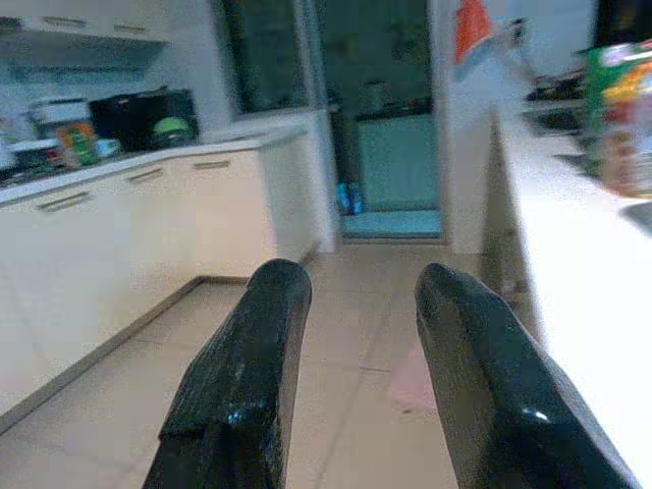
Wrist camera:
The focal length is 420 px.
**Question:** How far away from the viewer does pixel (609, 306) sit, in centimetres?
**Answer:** 27.3

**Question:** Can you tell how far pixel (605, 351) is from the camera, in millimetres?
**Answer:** 234

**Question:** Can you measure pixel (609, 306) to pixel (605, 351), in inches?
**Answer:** 2.1

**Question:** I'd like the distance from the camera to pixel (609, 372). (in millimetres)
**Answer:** 219

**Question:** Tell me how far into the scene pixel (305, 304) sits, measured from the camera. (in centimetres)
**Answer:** 9.8

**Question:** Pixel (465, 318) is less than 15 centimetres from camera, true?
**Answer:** Yes

